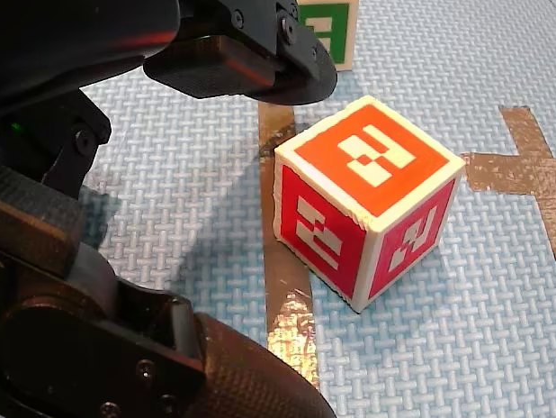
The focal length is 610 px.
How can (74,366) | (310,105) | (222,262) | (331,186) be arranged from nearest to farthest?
(74,366) < (331,186) < (222,262) < (310,105)

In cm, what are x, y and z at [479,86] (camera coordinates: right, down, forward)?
(7.6, -4.6, 21.2)

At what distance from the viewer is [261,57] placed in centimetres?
12.7

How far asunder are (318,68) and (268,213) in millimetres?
43

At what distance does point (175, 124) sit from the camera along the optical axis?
19.7 centimetres

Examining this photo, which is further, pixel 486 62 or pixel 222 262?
pixel 486 62

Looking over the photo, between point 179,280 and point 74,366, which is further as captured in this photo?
point 179,280

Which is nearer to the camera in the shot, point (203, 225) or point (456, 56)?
point (203, 225)

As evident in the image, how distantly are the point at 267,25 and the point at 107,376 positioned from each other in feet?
0.269

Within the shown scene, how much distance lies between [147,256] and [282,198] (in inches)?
1.61

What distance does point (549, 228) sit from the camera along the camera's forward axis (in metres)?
0.169

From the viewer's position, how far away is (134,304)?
0.094 m

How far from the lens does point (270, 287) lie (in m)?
0.157

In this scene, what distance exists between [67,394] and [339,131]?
0.093 metres

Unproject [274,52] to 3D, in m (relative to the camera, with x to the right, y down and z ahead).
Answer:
(0.000, -0.034, 0.128)

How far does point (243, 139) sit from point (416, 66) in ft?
0.248

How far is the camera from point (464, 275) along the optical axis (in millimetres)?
159

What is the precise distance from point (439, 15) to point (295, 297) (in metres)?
0.155

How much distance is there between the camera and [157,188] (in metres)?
0.179

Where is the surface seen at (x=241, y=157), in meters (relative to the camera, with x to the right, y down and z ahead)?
(-0.011, -0.016, 0.187)

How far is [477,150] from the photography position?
0.190 metres

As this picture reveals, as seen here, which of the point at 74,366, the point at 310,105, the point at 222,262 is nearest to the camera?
the point at 74,366

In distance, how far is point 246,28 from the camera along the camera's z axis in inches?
4.57
